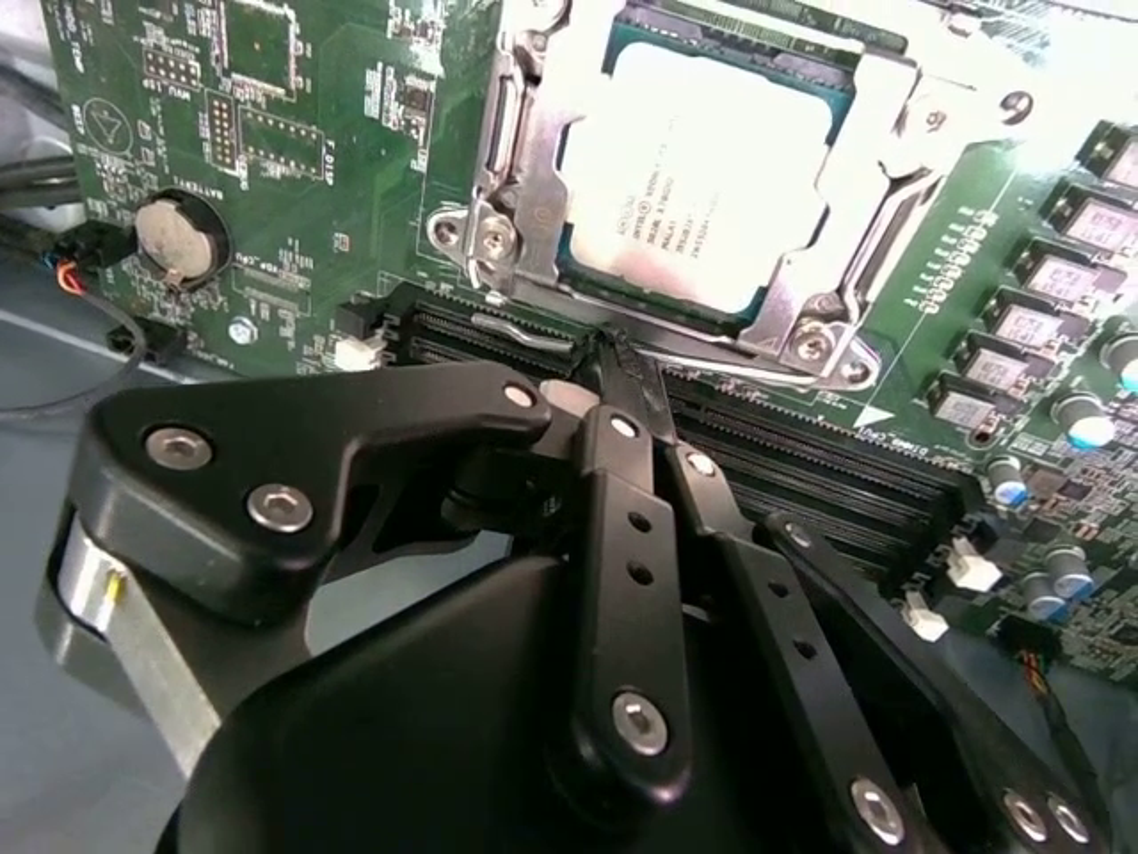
whats closer to the camera the cpu or the green motherboard
1. the green motherboard
2. the cpu
=> 2
Across, is the cpu bigger than 34 mm?
1. Yes
2. No
=> 1
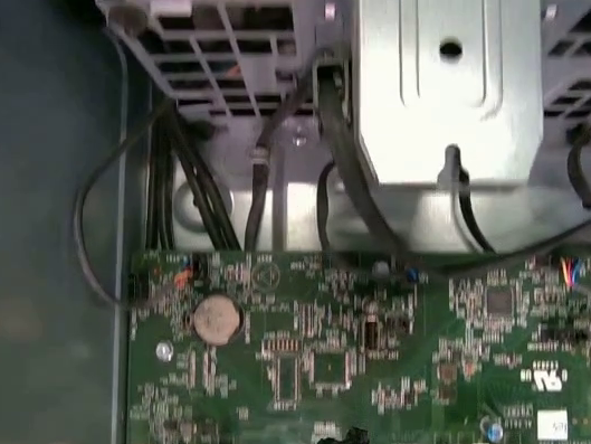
Across, is the coin battery bigger than 40 mm?
1. No
2. Yes
=> 1
